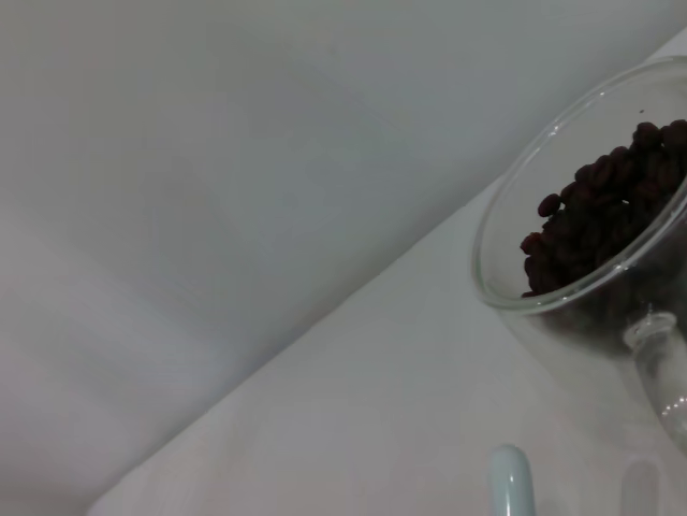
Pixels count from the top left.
Query: Where in the image do you see any beans, and how far from the camera (in m)? If it isn't there, say "can't see it".
Result: [607, 205], 0.206 meters
